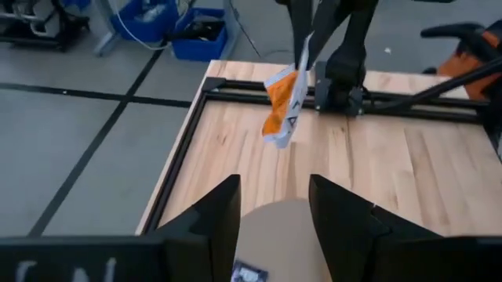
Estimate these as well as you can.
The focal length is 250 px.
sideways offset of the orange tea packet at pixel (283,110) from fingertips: 10 millimetres to the right
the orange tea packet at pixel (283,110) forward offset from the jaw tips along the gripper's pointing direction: 71 millimetres
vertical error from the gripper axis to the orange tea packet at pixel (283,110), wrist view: 18 millimetres up
